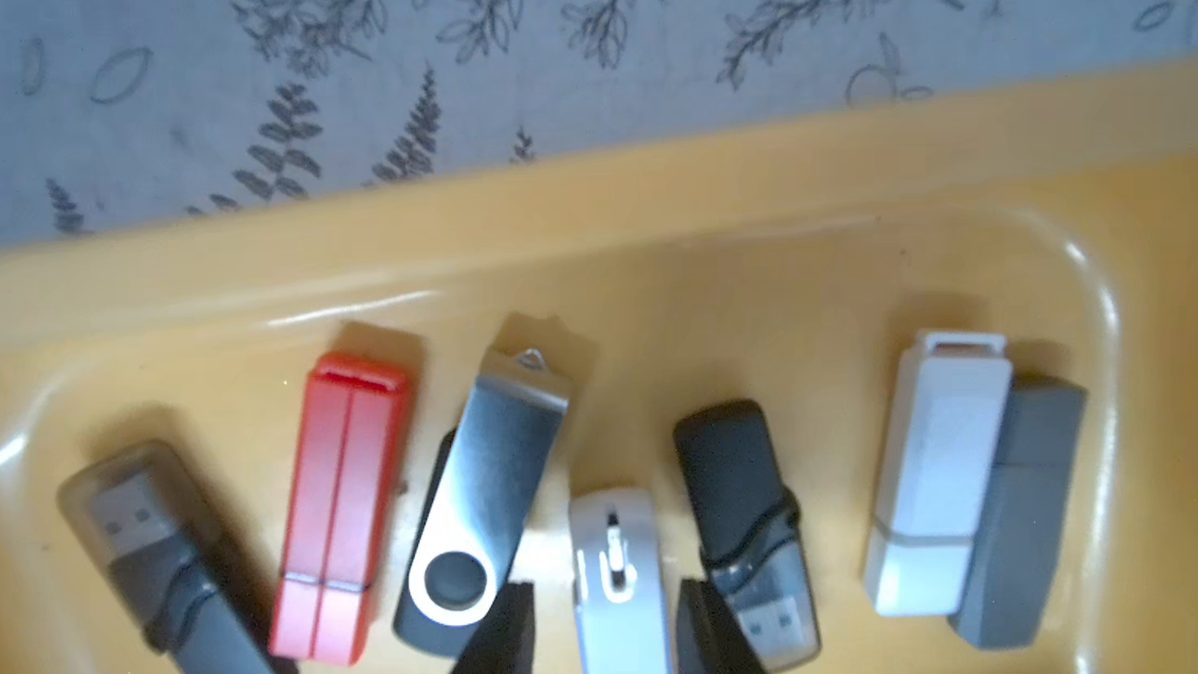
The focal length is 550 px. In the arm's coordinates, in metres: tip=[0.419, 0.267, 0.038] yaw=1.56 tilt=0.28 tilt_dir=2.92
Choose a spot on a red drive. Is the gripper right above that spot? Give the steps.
Red drive: at (341, 512)
Going straight down, the gripper lands at: (606, 581)
Gap right in the image ≈ -0.048 m
Gap up in the image ≈ 0.013 m
Image right, in the arm's axes = (cos(yaw), sin(yaw)) = (cos(1.56), sin(1.56)) = (0.011, 1.000)
Image up, in the arm's axes = (-sin(yaw), cos(yaw)) = (-1.000, 0.011)
Move = gap right × image right + gap up × image up = -0.048 × (0.011, 1.000) + 0.013 × (-1.000, 0.011) = (-0.014, -0.048) m
Goal = tip + move = (0.419, 0.267) + (-0.014, -0.048) = (0.405, 0.219) m
Length of the move = √((-0.014)² + (-0.048)²) = 0.050 m
Lined up (within 0.02 m)? 0.050 ≥ 0.02, so no
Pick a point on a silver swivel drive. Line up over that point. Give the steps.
Silver swivel drive: at (488, 488)
Going straight down, the gripper lands at: (606, 581)
Gap right in the image ≈ -0.021 m
Gap up in the image ≈ 0.019 m
Image right, in the arm's axes = (cos(yaw), sin(yaw)) = (cos(1.56), sin(1.56)) = (0.011, 1.000)
Image up, in the arm's axes = (-sin(yaw), cos(yaw)) = (-1.000, 0.011)
Move = gap right × image right + gap up × image up = -0.021 × (0.011, 1.000) + 0.019 × (-1.000, 0.011) = (-0.019, -0.021) m
Goal = tip + move = (0.419, 0.267) + (-0.019, -0.021) = (0.400, 0.246) m
Length of the move = √((-0.019)² + (-0.021)²) = 0.028 m
Lined up before the move (within 0.02 m)? 0.028 ≥ 0.02, so no
